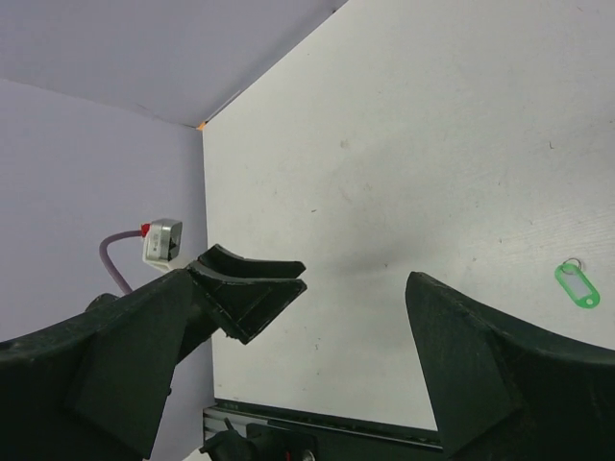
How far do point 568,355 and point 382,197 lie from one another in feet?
1.71

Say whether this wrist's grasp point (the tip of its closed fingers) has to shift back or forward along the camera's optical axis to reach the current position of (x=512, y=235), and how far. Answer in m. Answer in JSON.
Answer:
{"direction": "forward", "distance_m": 0.286}

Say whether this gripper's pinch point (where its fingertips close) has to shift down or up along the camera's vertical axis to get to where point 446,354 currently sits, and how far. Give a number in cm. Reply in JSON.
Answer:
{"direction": "down", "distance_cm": 1.8}

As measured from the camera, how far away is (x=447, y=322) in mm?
108

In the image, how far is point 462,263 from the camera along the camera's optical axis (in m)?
0.47

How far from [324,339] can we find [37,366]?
607mm

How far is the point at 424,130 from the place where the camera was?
0.53 metres

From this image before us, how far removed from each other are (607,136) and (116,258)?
0.89 meters

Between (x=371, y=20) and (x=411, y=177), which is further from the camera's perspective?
(x=371, y=20)

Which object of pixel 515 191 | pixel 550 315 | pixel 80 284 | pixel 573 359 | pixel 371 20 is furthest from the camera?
pixel 80 284

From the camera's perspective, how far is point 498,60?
1.526ft

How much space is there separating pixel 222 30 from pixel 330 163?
1.155 feet

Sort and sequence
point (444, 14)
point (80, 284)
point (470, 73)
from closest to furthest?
point (470, 73), point (444, 14), point (80, 284)

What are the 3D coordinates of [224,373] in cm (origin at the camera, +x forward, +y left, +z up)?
(86.1, 18.5, -32.9)

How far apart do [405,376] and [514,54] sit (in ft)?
1.43

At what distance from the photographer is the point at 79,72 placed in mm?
805

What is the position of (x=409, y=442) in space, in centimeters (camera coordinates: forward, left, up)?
(50.7, -14.1, -28.8)

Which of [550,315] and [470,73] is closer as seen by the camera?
[550,315]

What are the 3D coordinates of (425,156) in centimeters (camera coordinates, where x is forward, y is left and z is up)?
(52.9, -16.8, 10.3)

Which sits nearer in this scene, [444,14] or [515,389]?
[515,389]

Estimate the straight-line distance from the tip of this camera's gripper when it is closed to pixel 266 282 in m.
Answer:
0.25

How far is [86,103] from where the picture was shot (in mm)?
883

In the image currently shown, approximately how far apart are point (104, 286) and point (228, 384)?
13.74 inches

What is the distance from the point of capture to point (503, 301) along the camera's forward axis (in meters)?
0.44

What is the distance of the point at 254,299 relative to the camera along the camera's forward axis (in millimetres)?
391

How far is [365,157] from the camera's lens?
610mm

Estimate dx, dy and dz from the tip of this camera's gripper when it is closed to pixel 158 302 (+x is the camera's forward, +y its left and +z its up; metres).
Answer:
(-0.035, 0.042, -0.003)
